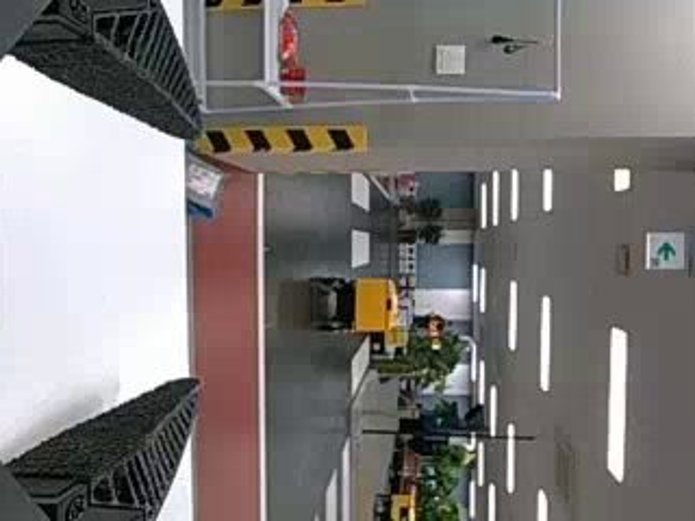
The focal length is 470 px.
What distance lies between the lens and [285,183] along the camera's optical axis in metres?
3.634

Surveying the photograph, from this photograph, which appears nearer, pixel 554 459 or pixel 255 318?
pixel 255 318

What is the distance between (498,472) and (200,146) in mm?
9130

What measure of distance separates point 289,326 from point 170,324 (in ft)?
10.887

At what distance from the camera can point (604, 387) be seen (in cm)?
400.7

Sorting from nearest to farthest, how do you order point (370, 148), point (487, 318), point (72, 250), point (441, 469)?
point (72, 250), point (370, 148), point (487, 318), point (441, 469)

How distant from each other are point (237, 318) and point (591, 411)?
3.550 meters

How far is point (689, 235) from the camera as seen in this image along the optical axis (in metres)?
2.639

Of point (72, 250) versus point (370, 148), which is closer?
point (72, 250)

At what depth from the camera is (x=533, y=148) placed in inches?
81.90

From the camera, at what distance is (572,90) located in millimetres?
1872

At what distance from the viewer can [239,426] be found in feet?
9.117

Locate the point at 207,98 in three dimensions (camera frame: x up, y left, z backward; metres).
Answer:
(0.715, 0.612, -2.125)

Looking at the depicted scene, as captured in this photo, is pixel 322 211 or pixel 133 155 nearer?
pixel 133 155

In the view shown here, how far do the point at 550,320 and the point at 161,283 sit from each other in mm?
6123

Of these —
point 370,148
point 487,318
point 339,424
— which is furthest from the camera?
point 487,318

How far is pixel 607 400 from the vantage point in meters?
3.966

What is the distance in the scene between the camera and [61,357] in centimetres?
37.2

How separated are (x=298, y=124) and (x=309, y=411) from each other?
2998 millimetres

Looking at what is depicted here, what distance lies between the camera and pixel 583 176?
4677 mm

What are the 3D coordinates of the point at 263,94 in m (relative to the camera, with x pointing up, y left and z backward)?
(0.723, 0.359, -2.076)

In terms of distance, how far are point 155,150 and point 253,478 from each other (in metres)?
2.927

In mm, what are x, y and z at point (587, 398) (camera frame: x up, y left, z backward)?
(-1372, -2384, -4468)
